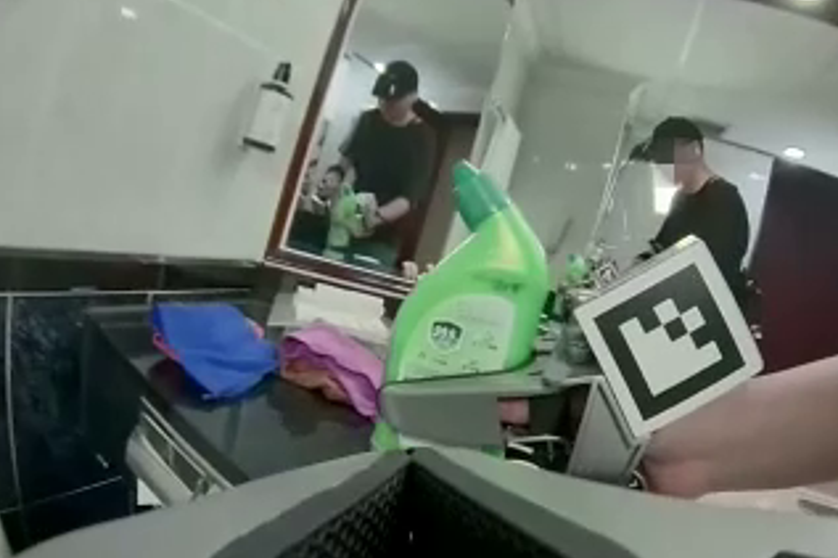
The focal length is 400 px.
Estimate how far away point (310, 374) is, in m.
0.558
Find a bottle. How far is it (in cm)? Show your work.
Pixel: (469, 310)
Endpoints: (430, 272), (541, 316)
Apparent size = √((541 - 430)² + (316 - 272)²) = 119 px
Real size ≈ 6.7 cm
Depth = focal length · real size / apparent size = 400 · 6.7 / 119 = 22.5 cm
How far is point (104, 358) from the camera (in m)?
0.498
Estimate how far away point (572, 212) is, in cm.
210.2
